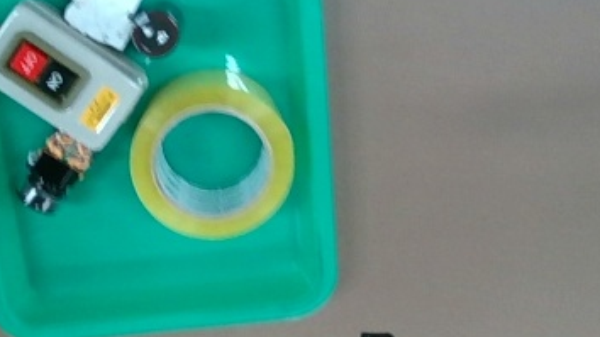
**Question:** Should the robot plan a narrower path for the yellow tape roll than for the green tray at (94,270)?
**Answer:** yes

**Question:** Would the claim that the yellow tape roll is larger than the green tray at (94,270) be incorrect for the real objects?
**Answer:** yes

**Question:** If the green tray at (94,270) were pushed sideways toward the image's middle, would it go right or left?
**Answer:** right

